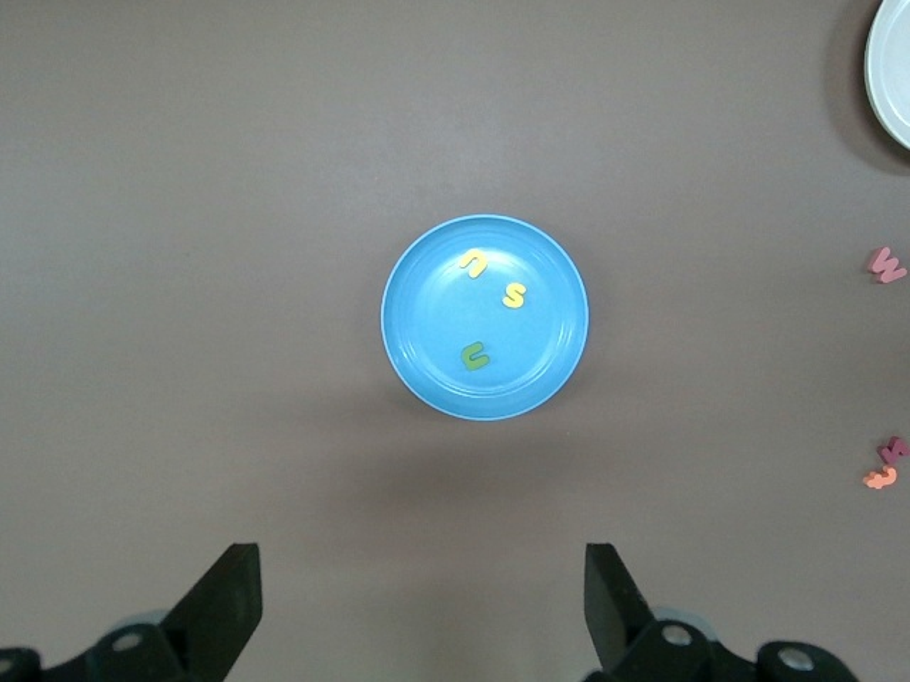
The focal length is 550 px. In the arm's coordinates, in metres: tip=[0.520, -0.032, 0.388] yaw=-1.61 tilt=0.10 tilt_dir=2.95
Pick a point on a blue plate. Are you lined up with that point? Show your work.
Blue plate: pixel (485, 301)
Spot straight below the gripper: (454, 338)
Gap right in the picture ≈ 0.031 m
Gap up in the picture ≈ 0.035 m
Picture right, in the arm's axes = (cos(yaw), sin(yaw)) = (cos(-1.61), sin(-1.61)) = (-0.039, -0.999)
Picture up, in the arm's axes = (-sin(yaw), cos(yaw)) = (0.999, -0.039)
Move = gap right * picture right + gap up * picture up = 0.031 * (-0.039, -0.999) + 0.035 * (0.999, -0.039) = (0.034, -0.032) m
Goal = tip + move = (0.520, -0.032) + (0.034, -0.032) = (0.554, -0.064) m
Distance to move = sqrt(0.034^2 + (-0.032)^2) = 0.047 m
Lined up (within 0.02 m)? 0.047 >= 0.02, so no
